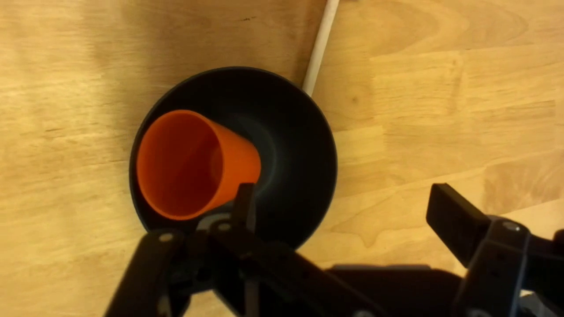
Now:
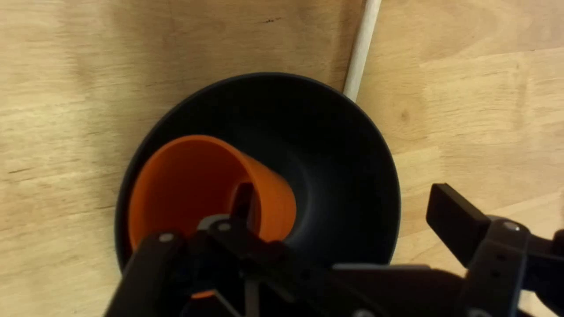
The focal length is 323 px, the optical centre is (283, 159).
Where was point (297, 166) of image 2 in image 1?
[265, 136]
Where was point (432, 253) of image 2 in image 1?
[374, 210]
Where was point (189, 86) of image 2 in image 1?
[181, 70]
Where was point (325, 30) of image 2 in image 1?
[292, 27]
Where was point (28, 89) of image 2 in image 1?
[59, 68]
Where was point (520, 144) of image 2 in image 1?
[452, 126]
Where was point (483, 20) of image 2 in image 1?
[426, 22]
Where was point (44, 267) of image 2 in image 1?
[71, 201]
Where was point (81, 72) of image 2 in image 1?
[98, 56]
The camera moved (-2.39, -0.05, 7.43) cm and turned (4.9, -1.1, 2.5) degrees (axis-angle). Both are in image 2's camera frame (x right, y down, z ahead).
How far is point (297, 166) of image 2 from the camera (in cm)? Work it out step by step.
Same point in image 1: (265, 136)
Lens distortion: small
Without the rotation = (265, 136) rotated by (-4.9, 1.1, -2.5) degrees = (271, 164)
Parallax in x = 271 − 297 = -26 px
Pixels from centre = 271 − 283 = -12 px
Depth = (focal length × move right − pixels from centre × move ahead) / parallax = (323 × (-2.39) − (-12) × 7.43) / (-26) = (-771.97 − (-89.16)) / (-26) = -682.81 / (-26) = 26.3 cm
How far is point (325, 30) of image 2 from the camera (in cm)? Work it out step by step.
Same point in image 1: (292, 27)
Lens distortion: small
Without the rotation = (292, 27) rotated by (-4.9, 1.1, -2.5) degrees = (293, 58)
Parallax in x = 293 − 325 = -32 px
Pixels from centre = 293 − 283 = 10 px
Depth = (focal length × move right − pixels from centre × move ahead) / parallax = (323 × (-2.39) − 10 × 7.43) / (-32) = (-771.97 − 74.3) / (-32) = -846.27 / (-32) = 26.4 cm
